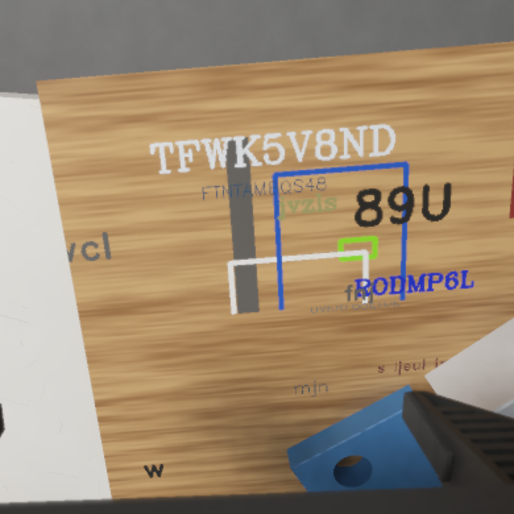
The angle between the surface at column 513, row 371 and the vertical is 0 degrees.
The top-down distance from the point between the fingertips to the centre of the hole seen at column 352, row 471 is 10.3cm.
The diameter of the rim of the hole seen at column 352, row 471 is 1.6cm.
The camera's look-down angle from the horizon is 69 degrees.
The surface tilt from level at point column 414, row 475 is 0 degrees.
